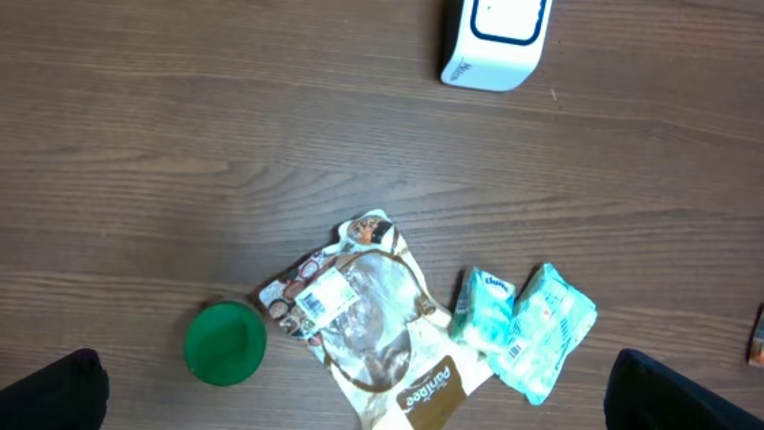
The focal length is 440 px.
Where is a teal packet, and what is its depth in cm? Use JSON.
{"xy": [484, 304], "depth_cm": 43.1}
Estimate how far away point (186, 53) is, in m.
0.455
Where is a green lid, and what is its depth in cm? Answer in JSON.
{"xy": [224, 340], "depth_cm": 35.7}
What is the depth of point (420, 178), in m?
0.476
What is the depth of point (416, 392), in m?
0.424
